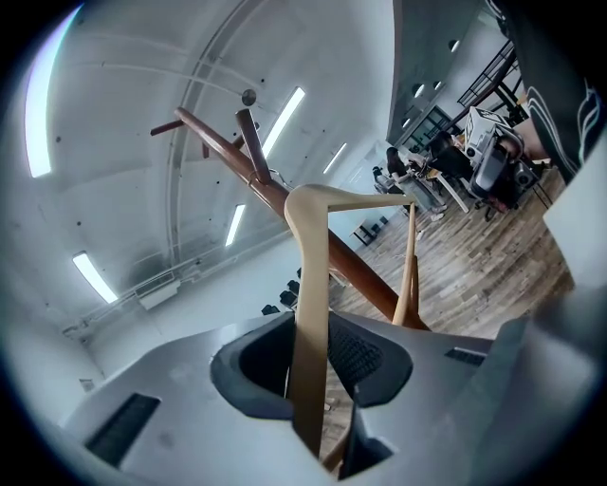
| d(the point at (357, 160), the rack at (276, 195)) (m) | 5.51 |
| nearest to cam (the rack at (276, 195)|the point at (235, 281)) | rack at (276, 195) |
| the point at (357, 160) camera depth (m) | 4.54 |
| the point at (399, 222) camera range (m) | 3.79 |
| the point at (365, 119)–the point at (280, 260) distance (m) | 5.83 |
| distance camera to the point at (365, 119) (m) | 3.70 |
